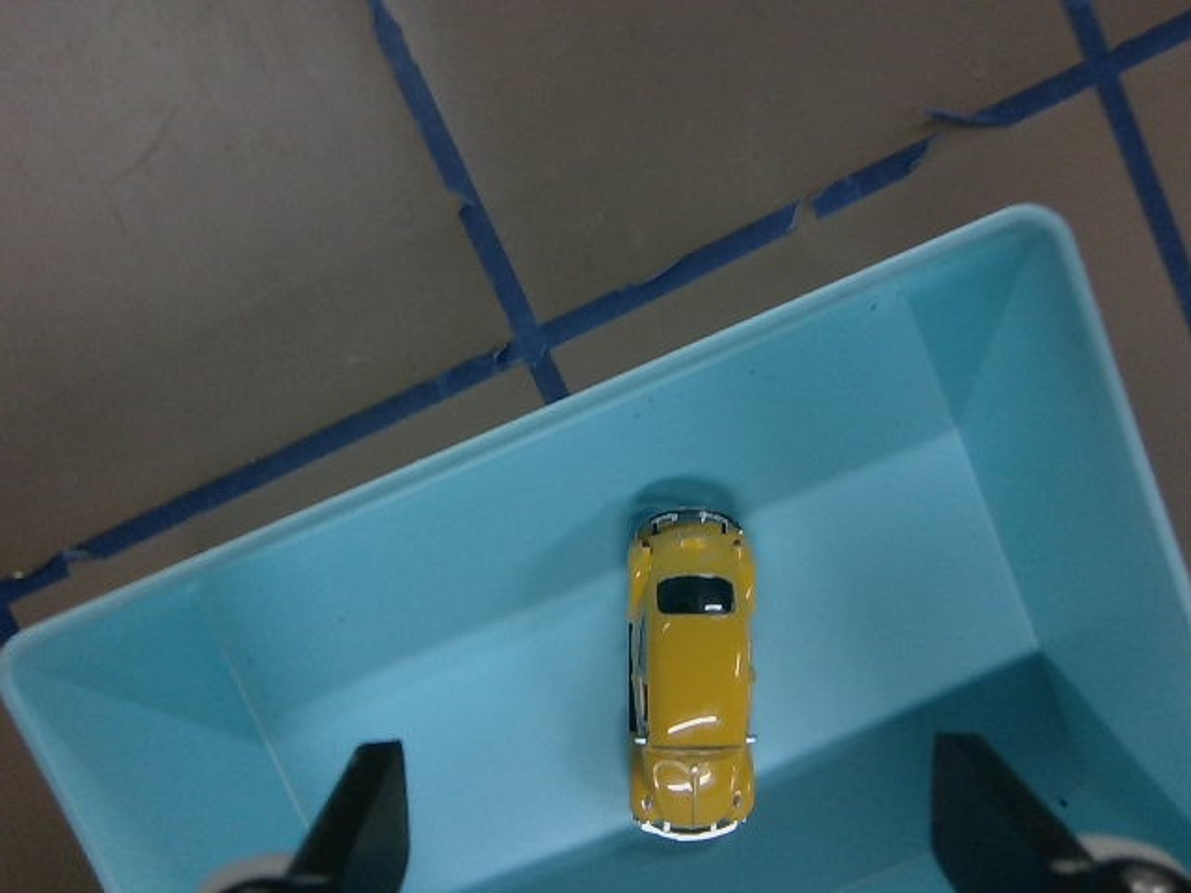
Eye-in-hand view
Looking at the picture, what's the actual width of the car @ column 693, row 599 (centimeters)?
Approximately 4.5 cm.

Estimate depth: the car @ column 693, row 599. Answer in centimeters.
About 30.6 cm from the camera.

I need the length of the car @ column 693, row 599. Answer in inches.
I make the car @ column 693, row 599 about 4.8 in.

